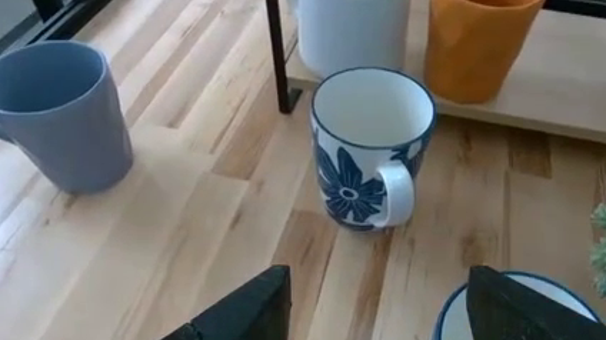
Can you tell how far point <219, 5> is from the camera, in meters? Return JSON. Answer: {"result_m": 0.625}
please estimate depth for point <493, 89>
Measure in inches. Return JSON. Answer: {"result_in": 15.9}
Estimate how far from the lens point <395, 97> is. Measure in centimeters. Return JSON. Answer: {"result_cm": 34.3}
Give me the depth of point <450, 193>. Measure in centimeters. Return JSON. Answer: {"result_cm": 40.2}
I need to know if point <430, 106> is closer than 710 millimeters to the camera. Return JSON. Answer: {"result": true}
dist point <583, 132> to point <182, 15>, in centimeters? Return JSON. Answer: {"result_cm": 48.0}
